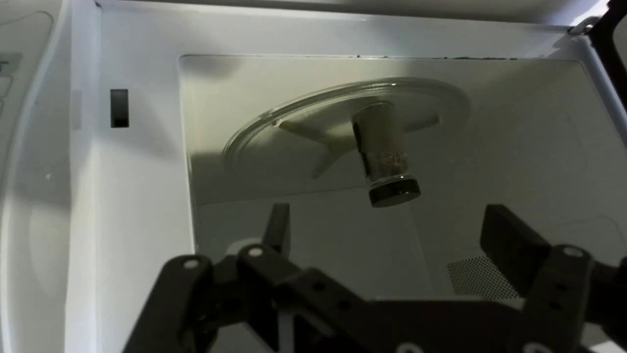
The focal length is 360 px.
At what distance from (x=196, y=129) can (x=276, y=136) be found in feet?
0.256

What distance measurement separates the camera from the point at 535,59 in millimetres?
315

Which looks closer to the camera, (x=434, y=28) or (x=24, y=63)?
(x=24, y=63)

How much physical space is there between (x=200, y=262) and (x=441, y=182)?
1.595 ft

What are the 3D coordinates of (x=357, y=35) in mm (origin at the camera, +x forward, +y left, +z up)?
(265, -30, 105)

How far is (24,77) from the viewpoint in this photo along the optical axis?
0.508 ft

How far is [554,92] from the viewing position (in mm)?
360

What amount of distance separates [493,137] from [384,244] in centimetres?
25.4

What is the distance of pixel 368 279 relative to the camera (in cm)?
58.1

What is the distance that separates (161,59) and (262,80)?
73 millimetres

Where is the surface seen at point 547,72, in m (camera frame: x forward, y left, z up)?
(0.340, -0.219, 0.100)

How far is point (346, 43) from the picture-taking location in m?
0.260

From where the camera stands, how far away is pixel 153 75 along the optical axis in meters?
0.208

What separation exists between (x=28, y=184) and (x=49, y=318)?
53mm

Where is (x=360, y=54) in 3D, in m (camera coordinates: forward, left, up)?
(0.262, -0.032, 0.090)

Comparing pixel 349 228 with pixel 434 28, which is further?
pixel 349 228

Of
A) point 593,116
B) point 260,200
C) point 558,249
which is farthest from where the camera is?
point 260,200

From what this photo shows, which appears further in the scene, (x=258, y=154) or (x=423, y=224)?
(x=423, y=224)

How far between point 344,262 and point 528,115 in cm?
33.1

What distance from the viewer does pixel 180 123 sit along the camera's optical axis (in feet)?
0.670

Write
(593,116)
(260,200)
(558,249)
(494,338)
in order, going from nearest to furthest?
(494,338)
(558,249)
(593,116)
(260,200)

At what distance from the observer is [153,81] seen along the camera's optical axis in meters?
0.207

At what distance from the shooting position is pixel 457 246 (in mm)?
526
